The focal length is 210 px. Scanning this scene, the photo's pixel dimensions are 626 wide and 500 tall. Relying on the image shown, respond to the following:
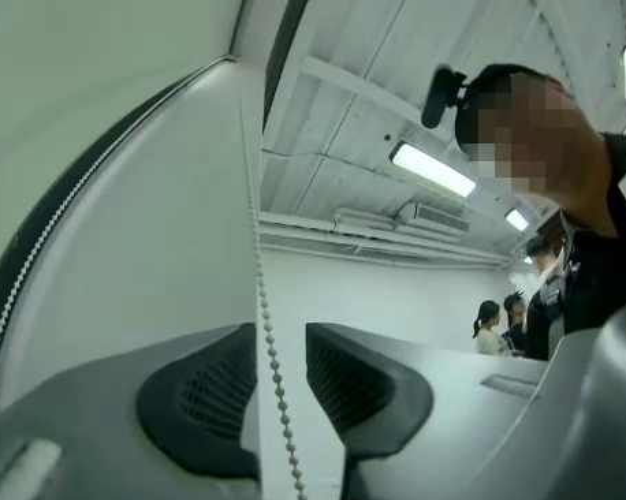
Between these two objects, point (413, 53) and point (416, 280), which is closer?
point (413, 53)

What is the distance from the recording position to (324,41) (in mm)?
920

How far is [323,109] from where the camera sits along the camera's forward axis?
1.32m

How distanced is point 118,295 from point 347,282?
2.24 m

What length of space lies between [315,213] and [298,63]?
4.775ft

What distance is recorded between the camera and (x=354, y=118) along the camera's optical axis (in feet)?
4.62

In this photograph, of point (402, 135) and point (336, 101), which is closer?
point (336, 101)

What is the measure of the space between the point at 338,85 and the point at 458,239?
2663mm

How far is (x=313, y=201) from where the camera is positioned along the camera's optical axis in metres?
2.05

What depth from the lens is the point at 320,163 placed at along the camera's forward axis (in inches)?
66.72

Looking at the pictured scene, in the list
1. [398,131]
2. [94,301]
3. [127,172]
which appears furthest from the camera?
[398,131]

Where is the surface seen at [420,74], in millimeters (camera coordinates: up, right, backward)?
(1228, 842, -1154)

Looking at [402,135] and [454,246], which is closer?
[402,135]

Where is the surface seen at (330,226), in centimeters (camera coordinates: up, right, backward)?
(21.5, 15.8, -188.7)

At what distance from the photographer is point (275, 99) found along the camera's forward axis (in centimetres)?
103.3

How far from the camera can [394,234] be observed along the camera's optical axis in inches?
90.00

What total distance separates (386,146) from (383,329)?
5.978ft

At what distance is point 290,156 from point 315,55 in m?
0.76

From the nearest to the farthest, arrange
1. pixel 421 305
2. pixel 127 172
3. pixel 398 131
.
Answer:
1. pixel 127 172
2. pixel 398 131
3. pixel 421 305

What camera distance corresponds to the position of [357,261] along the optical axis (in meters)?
2.48

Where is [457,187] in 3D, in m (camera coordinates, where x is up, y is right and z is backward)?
(0.542, 1.370, -1.756)

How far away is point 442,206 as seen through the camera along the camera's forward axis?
2.41 m

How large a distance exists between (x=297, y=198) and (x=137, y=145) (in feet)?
5.92
